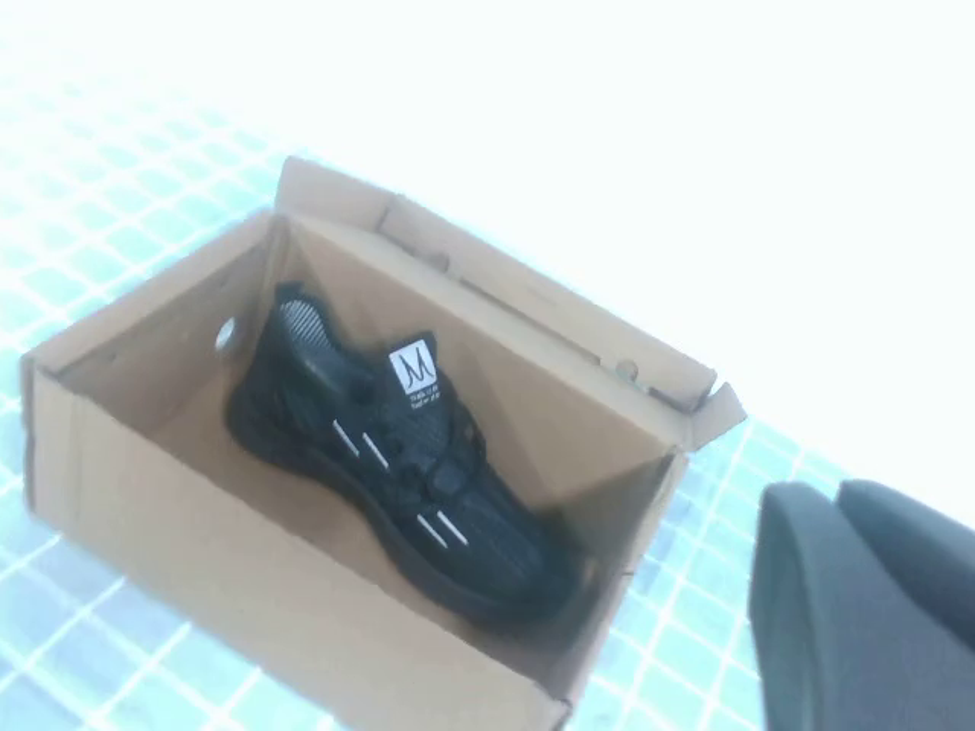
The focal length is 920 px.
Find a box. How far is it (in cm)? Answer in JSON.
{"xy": [185, 510], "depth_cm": 46.4}
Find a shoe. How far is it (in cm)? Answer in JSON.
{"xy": [399, 459], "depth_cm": 57.6}
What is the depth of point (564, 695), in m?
0.420
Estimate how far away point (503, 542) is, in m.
0.572
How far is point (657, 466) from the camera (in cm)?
58.6
